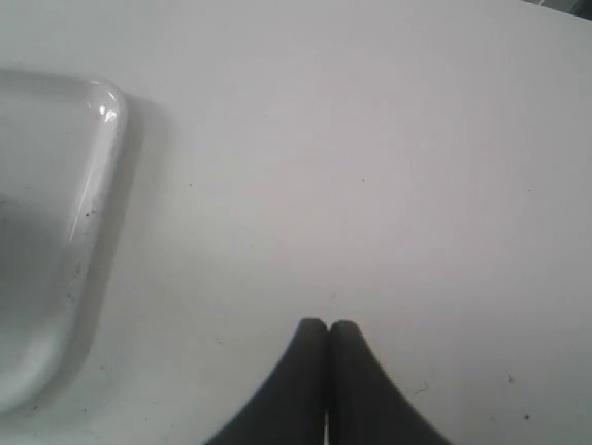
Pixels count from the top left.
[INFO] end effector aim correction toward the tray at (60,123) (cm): left 15.2, up 2.4
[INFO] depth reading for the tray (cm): 29.6
